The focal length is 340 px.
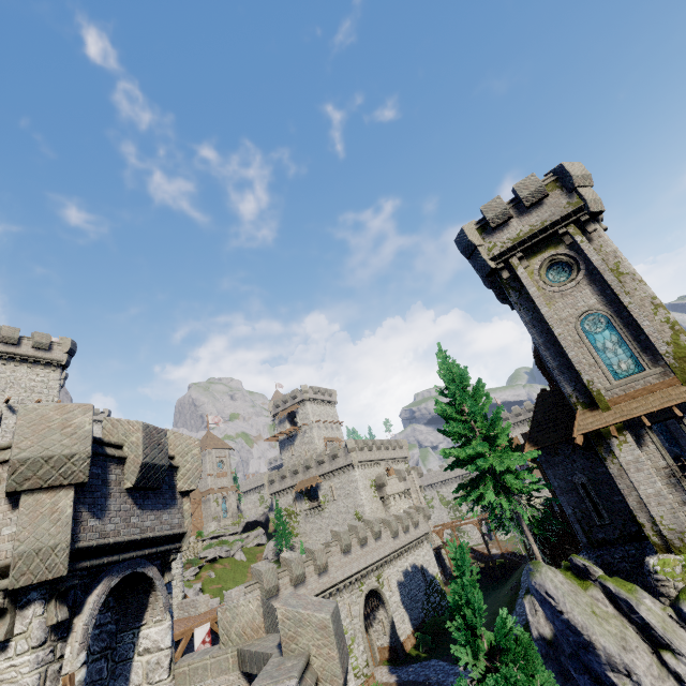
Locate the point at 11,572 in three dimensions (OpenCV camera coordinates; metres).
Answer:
(-6.38, 4.42, 6.59)

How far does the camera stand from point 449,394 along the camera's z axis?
2047 cm

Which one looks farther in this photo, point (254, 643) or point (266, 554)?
point (266, 554)

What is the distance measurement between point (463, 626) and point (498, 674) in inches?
47.5

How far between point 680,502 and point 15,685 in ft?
74.9

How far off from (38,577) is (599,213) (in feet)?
89.5

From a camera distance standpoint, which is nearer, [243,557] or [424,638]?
[424,638]

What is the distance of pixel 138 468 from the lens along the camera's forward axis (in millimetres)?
9594

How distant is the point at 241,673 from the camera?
9.38m

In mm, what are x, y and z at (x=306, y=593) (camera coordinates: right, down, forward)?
(-2963, 20055, 27484)

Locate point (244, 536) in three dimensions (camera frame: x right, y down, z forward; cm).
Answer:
(-1859, 3666, 6500)

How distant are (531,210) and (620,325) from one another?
8.53 meters

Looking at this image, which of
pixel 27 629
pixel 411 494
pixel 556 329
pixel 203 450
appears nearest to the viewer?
pixel 27 629

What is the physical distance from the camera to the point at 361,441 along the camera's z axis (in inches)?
2287

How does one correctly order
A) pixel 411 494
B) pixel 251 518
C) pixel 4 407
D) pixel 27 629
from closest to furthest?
pixel 27 629 → pixel 4 407 → pixel 411 494 → pixel 251 518

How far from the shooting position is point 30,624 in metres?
6.73

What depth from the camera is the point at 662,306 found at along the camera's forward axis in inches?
679

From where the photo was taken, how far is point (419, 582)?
135ft

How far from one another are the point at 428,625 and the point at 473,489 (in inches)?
1135

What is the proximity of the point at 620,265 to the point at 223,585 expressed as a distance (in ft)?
200

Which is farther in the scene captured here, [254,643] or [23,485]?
[254,643]

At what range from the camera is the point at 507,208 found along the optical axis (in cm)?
2169

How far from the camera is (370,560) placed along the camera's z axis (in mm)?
35281
